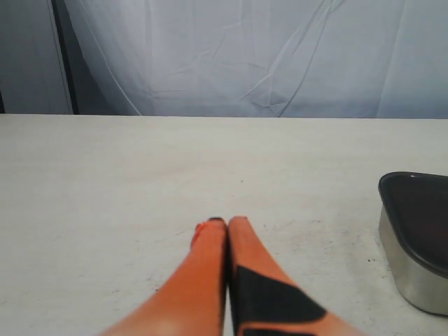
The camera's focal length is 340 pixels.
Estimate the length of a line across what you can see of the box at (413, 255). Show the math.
Real size ≈ 15.0 cm
Opposite edges: (413, 172), (413, 305)
Size in pixels = 305 - 172 = 133 px
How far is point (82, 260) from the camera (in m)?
0.362
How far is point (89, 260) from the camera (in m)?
0.364
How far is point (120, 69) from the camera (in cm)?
73.6
